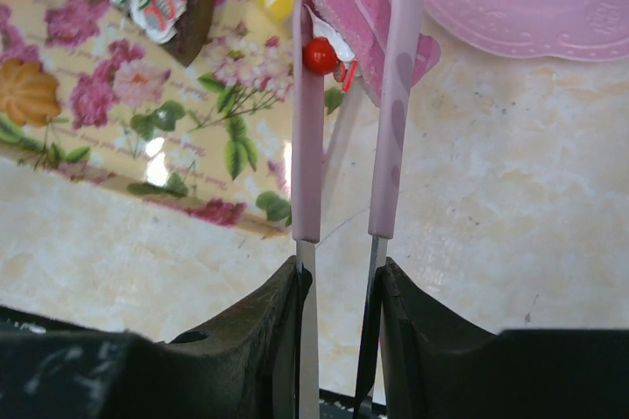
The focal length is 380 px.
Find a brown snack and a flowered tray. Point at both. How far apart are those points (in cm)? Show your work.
Brown snack: at (24, 98), depth ~ 23.2 cm
Flowered tray: at (166, 131), depth ~ 24.6 cm
Offset across the image ~ 8.4 cm
Depth offset = 24.6 - 23.2 = 1.4 cm
Straight-line distance = sqrt(offset across the image**2 + depth offset**2) = sqrt(8.4**2 + 1.4**2) = 8.5 cm
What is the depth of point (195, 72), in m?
0.242
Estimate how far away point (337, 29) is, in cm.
13.7
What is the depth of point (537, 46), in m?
0.226
